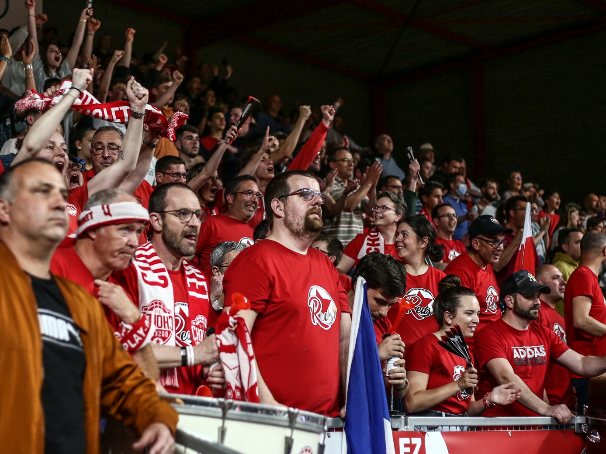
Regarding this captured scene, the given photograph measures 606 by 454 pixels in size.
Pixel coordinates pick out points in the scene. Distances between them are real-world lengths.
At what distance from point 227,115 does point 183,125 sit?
358 cm

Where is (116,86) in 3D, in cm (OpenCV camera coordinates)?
(-205, -155, 924)

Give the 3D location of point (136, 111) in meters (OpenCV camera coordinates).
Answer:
(-0.98, -0.68, 4.92)

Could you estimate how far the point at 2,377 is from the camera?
8.40 feet

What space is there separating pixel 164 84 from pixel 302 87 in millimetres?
10602

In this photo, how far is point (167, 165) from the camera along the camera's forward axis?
6868mm

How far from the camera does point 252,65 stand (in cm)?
1909

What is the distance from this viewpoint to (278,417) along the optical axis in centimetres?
321

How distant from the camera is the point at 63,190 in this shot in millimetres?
2899

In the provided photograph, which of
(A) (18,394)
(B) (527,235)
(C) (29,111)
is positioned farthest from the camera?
(B) (527,235)

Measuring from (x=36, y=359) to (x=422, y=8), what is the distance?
53.6 feet

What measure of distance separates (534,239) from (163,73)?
581cm

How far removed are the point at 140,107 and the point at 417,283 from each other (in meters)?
3.10

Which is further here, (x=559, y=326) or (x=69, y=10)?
(x=69, y=10)

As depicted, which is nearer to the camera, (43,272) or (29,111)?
(43,272)

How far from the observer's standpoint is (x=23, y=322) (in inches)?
104

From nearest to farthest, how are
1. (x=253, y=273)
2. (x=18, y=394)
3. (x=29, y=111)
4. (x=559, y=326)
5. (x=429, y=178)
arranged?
(x=18, y=394)
(x=253, y=273)
(x=29, y=111)
(x=559, y=326)
(x=429, y=178)

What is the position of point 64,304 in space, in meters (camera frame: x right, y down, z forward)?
(-0.81, 0.27, 2.86)

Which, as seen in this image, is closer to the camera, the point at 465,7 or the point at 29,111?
the point at 29,111

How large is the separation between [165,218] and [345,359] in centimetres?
133

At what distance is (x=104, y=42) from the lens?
12548mm

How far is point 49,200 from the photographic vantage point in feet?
9.32

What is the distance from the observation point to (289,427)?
10.6 ft
